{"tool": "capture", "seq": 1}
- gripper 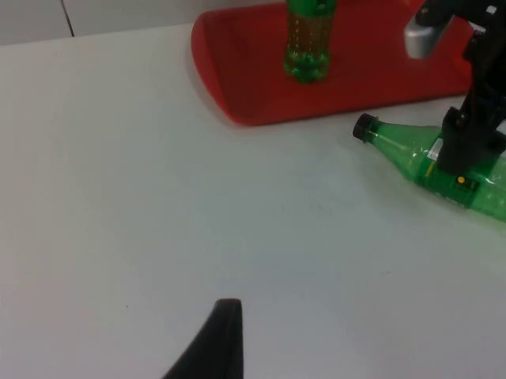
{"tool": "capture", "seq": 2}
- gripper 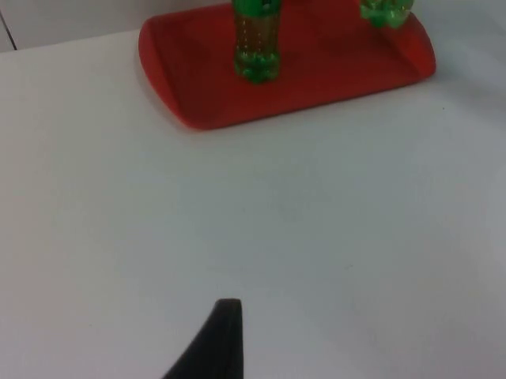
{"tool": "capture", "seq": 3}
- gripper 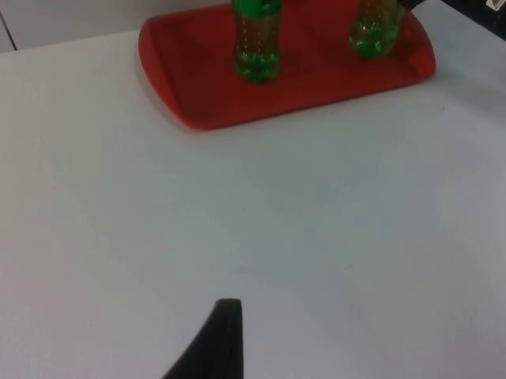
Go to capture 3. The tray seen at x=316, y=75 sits 64.9 cm from the camera.
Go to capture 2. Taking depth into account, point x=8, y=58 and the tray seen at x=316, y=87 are 42.3 cm apart.
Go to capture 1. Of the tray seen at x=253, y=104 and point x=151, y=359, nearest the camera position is point x=151, y=359.
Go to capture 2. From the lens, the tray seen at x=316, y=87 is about 63.2 cm away.
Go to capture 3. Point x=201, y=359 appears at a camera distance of 8.7 cm.
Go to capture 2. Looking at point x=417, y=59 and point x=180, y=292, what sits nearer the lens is point x=180, y=292.
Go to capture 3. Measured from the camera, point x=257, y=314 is 43.0 cm away.
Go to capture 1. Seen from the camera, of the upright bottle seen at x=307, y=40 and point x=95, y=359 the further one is the upright bottle seen at x=307, y=40.
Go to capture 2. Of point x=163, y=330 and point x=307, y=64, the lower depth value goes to point x=163, y=330.
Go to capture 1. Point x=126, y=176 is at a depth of 53.4 cm.
